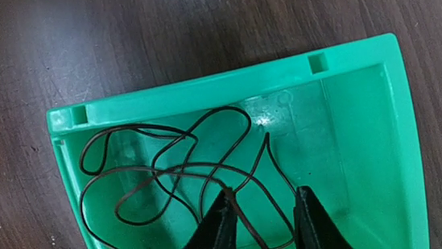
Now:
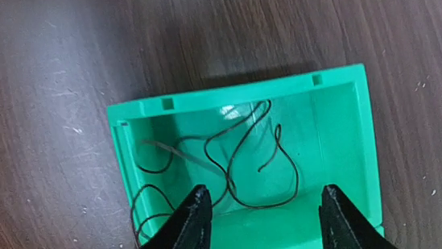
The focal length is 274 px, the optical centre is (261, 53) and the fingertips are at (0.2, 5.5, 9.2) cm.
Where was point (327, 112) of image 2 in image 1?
[345, 112]
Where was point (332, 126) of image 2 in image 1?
[354, 133]
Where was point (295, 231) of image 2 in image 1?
out of view
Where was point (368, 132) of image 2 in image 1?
[408, 135]
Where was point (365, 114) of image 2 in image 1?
[403, 108]
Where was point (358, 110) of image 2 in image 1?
[392, 104]
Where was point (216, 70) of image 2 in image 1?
[188, 64]
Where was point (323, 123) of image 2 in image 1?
[342, 128]
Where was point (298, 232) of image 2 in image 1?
out of view
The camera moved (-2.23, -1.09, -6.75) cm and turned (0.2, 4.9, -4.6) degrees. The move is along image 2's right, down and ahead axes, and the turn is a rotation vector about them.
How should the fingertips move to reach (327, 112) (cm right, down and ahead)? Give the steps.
In image 1: (345, 112)
Lens distortion: small
Without the rotation = (345, 112) rotated by (-0.2, -4.9, 4.6) degrees = (315, 117)
Shift in x = 315 - 327 = -12 px
Pixels from centre = 315 - 261 = 54 px
Depth = (focal length × move right - pixels from centre × move ahead) / shift = (274 × (-2.23) - 54 × (-6.75)) / (-12) = (-611.02 - (-364.5)) / (-12) = -246.52 / (-12) = 20.5 cm
Right of the camera ≈ 5.1 cm
Down from the camera ≈ 4.6 cm
From the fingertips = (right, down, depth) - fingertips = (5.1, 4.6, 20.5) - (0.2, 5.5, 9.2) = (4.9, -0.9, 11.3) cm
Between the fingers? no
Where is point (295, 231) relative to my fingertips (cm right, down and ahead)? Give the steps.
In image 1: out of view, so can't triangulate
Depth ≈ 16.4 cm
Right of the camera ≈ 2.4 cm
Down from the camera ≈ 12.5 cm
From the fingertips = (right, down, depth) - fingertips = (2.4, 12.5, 16.4) - (0.2, 5.5, 9.2) = (2.2, 7.0, 7.2) cm
Between the fingers? no
